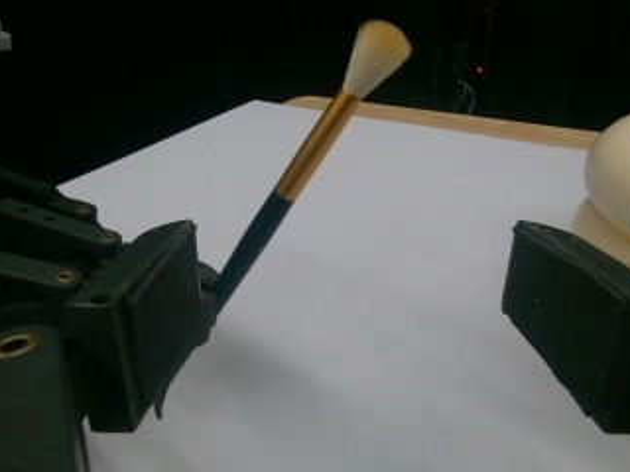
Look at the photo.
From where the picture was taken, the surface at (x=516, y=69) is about 164 centimeters away.
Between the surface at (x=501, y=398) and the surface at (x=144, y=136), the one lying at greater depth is the surface at (x=144, y=136).
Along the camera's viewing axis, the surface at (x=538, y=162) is 37 centimeters out.
